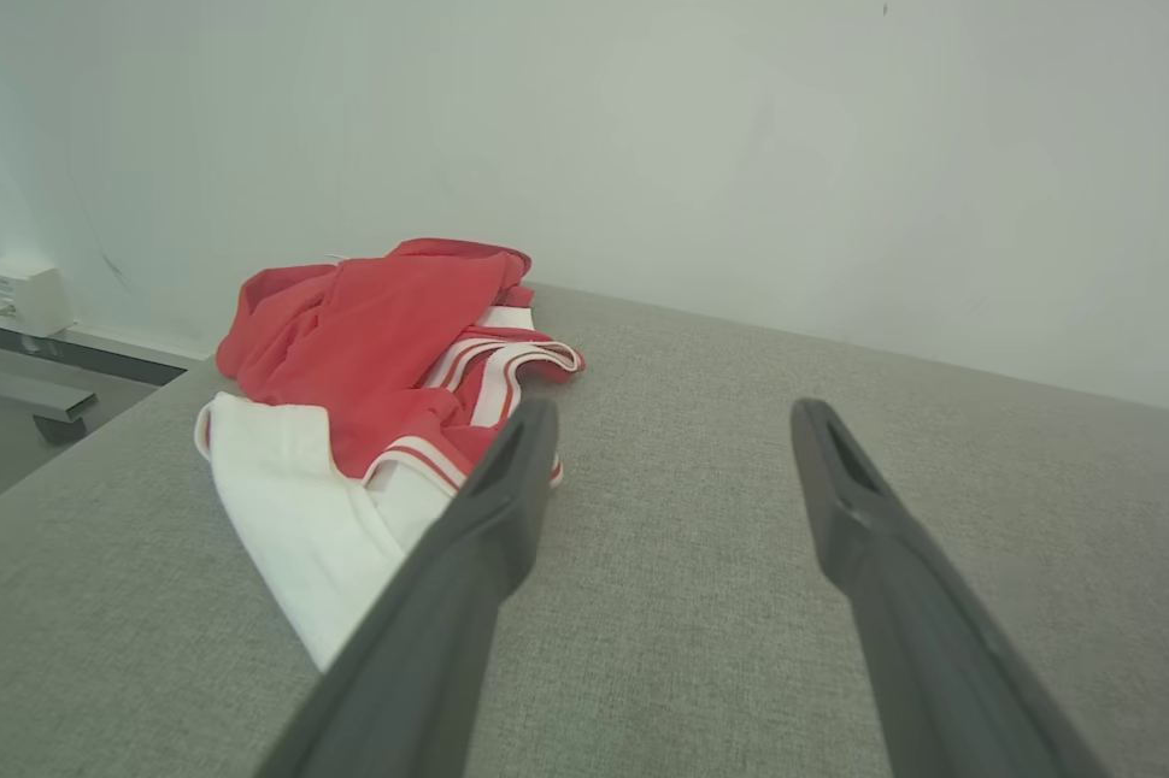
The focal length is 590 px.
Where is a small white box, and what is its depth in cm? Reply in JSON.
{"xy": [17, 278], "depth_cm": 73.2}
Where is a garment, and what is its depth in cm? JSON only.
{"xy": [376, 357], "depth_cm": 29.4}
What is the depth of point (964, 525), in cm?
27.7
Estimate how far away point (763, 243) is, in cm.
62.2
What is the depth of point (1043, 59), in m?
0.51
